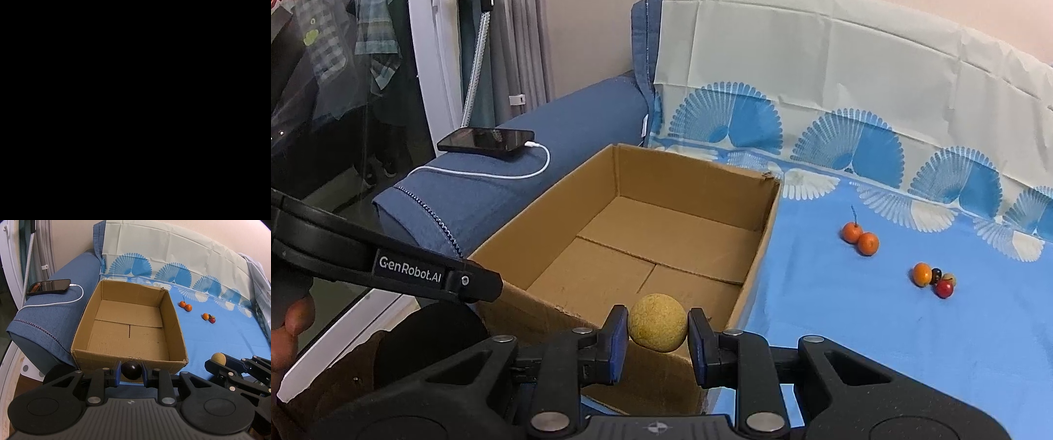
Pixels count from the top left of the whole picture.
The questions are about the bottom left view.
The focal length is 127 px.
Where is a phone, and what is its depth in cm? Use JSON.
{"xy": [49, 287], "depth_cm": 33.1}
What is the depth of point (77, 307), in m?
0.39
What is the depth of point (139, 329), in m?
0.47
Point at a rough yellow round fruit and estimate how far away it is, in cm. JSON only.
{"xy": [218, 359], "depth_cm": 14.5}
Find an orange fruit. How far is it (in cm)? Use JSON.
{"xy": [205, 316], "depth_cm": 60.5}
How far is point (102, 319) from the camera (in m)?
0.47
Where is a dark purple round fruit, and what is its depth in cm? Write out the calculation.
Pixel: (131, 370)
Endpoints: (131, 359), (131, 380)
Span in pixels = 380 - 359 = 21 px
Actual span ≈ 2.3 cm
Depth = focal length * actual span / span in pixels = 127 * 2.3 / 21 = 13.9 cm
